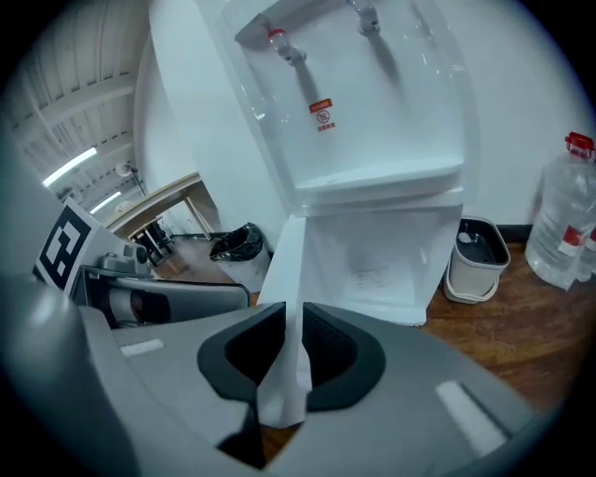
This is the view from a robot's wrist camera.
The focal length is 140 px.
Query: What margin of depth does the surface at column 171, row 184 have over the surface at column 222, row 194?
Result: 123 millimetres
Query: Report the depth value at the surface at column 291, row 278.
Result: 141 millimetres
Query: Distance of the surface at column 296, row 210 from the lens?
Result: 247 millimetres
